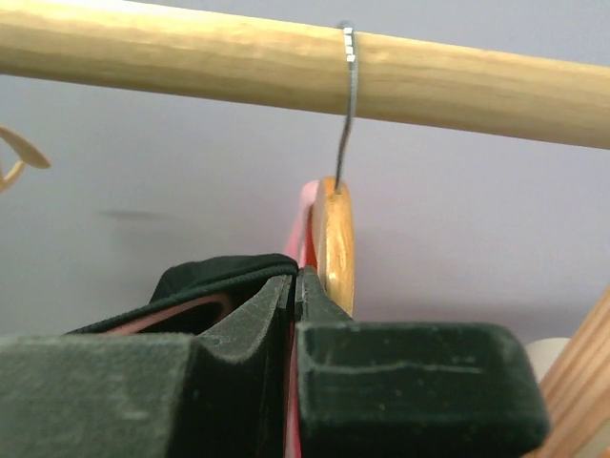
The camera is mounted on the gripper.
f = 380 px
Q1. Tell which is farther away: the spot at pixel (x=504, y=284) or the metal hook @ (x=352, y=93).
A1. The spot at pixel (x=504, y=284)

